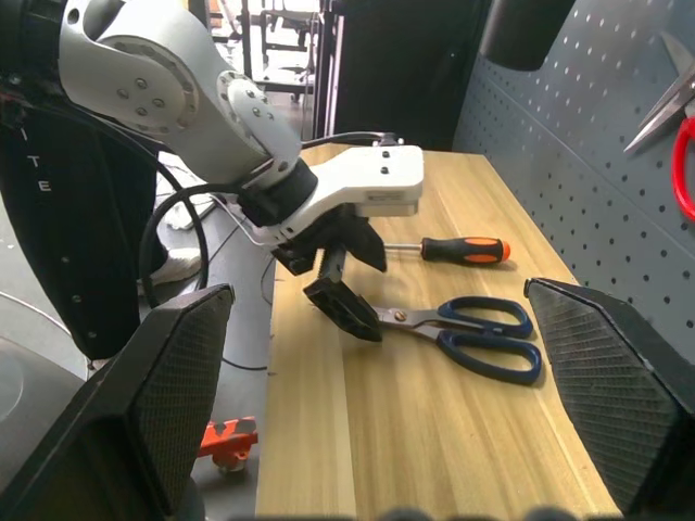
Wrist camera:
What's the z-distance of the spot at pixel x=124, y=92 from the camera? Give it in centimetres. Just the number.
21.0

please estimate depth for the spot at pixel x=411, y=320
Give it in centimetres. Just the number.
32.4

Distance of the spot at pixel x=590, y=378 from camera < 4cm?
No.

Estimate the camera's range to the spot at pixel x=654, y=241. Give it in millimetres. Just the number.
306

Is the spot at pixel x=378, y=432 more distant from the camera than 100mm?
Yes.

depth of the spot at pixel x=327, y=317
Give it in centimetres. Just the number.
32.9

